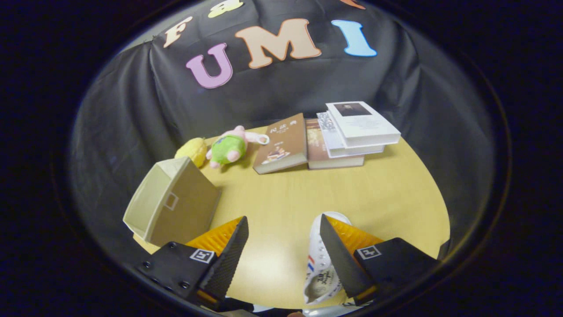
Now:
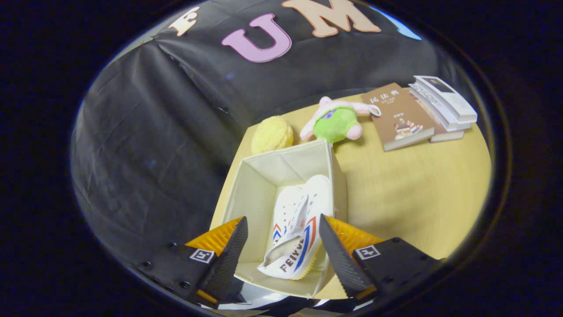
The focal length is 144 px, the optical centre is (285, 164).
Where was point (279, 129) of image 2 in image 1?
[193, 148]
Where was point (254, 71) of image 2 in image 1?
[202, 95]
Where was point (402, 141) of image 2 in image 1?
[270, 166]
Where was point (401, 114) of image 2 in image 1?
[280, 143]
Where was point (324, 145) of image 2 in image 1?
[184, 160]
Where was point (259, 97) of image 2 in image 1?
[201, 118]
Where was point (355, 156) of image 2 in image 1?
[235, 175]
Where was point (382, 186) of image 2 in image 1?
[242, 201]
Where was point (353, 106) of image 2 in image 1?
[244, 135]
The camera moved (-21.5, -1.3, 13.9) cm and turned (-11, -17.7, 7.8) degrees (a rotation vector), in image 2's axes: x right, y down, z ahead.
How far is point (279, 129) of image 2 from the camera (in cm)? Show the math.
Match in image 1: (193, 148)
Lens distortion: too large to triangulate
Estimated depth ≈ 47.3 cm
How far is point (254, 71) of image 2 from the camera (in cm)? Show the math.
Match in image 1: (202, 95)
Lens distortion: too large to triangulate
Estimated depth ≈ 61.3 cm
